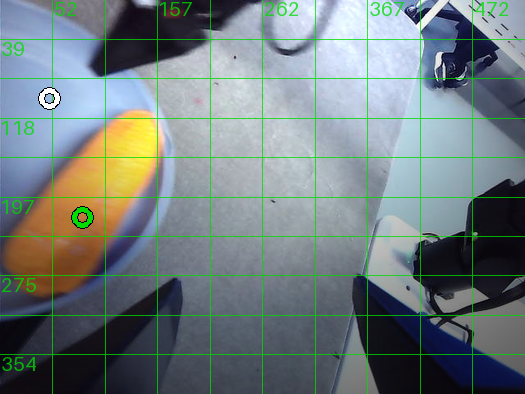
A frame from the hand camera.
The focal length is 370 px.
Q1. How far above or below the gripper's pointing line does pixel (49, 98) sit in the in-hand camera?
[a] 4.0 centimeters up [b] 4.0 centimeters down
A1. a

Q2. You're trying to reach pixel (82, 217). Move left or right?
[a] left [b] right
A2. a

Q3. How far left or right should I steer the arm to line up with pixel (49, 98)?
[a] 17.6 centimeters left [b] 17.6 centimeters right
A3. a

